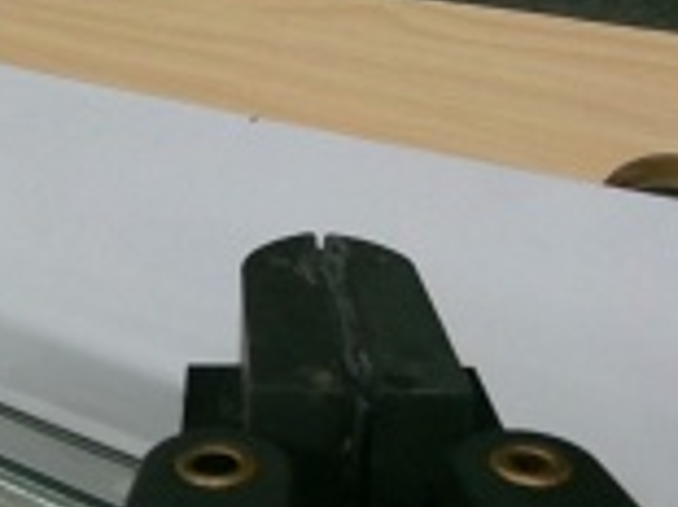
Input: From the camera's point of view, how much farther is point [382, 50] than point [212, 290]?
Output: 8.6 cm
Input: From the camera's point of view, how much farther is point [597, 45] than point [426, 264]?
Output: 7.6 cm
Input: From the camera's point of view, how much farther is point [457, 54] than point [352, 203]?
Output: 6.6 cm
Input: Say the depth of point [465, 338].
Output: 28.6 cm
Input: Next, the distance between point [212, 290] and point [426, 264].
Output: 7.0 cm
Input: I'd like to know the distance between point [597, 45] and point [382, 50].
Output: 8.3 cm
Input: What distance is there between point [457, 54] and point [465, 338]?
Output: 14.7 cm
